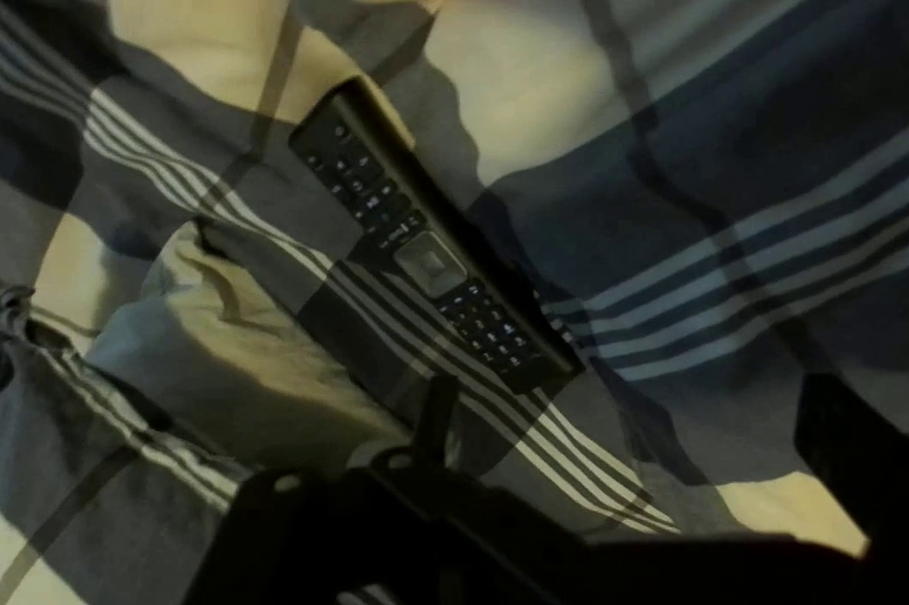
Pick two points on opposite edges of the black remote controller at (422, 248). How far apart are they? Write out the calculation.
True size ≈ 18.8 cm
Edge pixels: (311, 112), (535, 386)
Size in the image = √((535 - 311)² + (386 - 112)²) = 354 px
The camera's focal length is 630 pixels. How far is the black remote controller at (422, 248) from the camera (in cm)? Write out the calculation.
Depth = focal length · true size / size in the image = 630 · 18.8 / 354 = 33.5 cm
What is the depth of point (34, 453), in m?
0.28
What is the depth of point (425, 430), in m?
0.13
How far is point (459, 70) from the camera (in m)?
0.24
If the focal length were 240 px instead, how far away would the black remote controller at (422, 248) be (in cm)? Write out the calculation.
Depth = focal length · true size / size in the image = 240 · 18.8 / 354 = 12.7 cm
